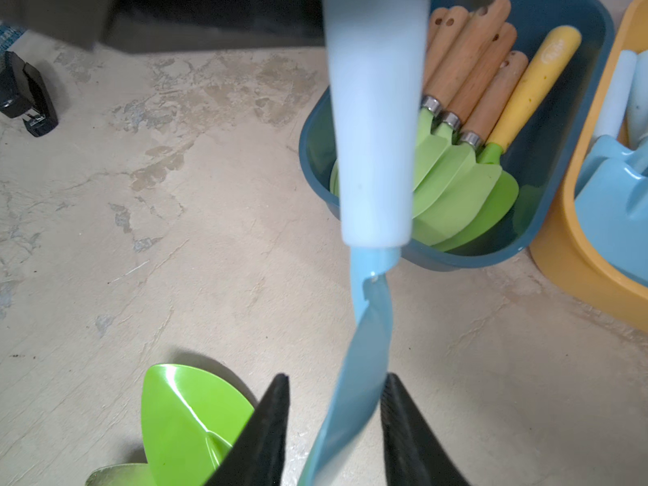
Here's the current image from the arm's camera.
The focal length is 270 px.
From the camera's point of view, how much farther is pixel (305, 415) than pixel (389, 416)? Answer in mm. ~118 millimeters
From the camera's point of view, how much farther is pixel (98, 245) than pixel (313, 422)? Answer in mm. ~75 millimeters
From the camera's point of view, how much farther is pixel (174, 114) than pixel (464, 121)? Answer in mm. ~94 millimeters
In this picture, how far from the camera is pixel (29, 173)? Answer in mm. ~318 millimeters
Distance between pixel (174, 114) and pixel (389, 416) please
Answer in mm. ~357 millimeters
